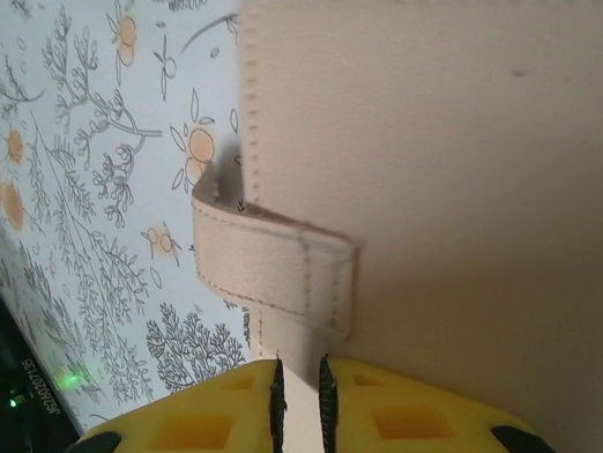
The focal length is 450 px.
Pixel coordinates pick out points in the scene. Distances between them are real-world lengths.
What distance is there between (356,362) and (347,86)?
0.167ft

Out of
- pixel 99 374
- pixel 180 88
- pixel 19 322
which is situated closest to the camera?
pixel 180 88

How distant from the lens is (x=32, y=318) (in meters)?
0.279

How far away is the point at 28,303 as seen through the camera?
11.00 inches

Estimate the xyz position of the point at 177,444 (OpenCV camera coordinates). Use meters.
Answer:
(-0.018, 0.032, 0.068)

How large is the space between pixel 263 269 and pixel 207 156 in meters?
0.068

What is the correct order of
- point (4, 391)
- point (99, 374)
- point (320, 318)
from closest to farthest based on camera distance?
point (320, 318) < point (99, 374) < point (4, 391)

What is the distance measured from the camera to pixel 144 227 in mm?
178

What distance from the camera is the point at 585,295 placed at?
2.44 inches

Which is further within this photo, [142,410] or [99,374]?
[99,374]

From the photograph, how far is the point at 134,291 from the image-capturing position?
0.630 ft

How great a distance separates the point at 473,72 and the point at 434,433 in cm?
5.4

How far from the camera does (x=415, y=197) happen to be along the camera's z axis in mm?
70

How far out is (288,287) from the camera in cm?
8.9

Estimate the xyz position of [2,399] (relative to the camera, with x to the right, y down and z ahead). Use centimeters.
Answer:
(-17.7, 10.2, 26.8)

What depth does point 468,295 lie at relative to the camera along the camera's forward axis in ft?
0.230

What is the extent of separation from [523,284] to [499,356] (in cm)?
1.3

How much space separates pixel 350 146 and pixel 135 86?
123 mm

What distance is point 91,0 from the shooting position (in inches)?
6.94

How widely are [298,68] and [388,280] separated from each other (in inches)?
1.52

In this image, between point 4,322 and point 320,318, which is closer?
point 320,318

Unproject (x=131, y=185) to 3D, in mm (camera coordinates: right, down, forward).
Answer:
(-68, -16, 179)
